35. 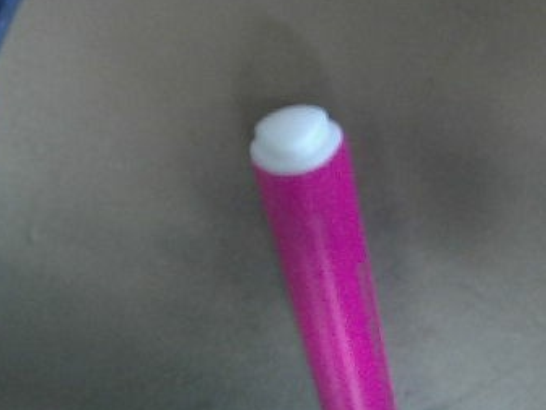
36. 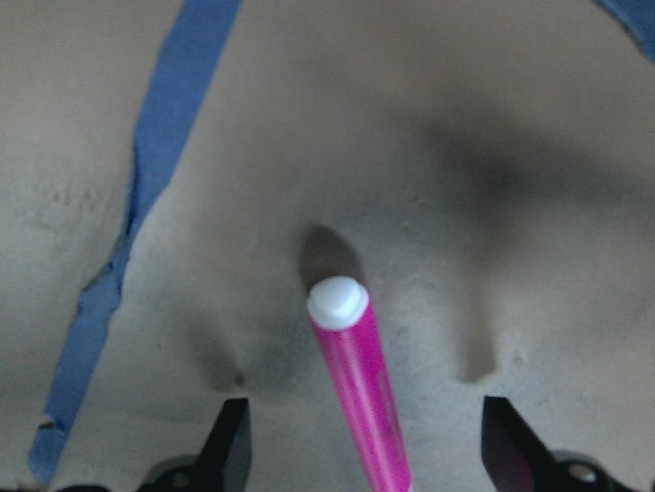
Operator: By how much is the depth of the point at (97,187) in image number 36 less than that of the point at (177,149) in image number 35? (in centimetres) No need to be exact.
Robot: 3 centimetres
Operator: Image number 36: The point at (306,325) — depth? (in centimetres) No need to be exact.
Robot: 13 centimetres
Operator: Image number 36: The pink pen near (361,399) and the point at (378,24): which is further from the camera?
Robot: the pink pen near (361,399)
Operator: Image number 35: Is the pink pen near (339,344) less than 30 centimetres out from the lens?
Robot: yes
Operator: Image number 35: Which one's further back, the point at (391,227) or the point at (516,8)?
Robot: the point at (391,227)
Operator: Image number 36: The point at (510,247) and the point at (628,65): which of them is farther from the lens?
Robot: the point at (510,247)
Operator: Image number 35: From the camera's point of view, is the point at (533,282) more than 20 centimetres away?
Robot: no
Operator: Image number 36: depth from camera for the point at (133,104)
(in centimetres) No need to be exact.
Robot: 9 centimetres
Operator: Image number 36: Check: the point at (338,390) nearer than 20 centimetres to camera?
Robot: yes
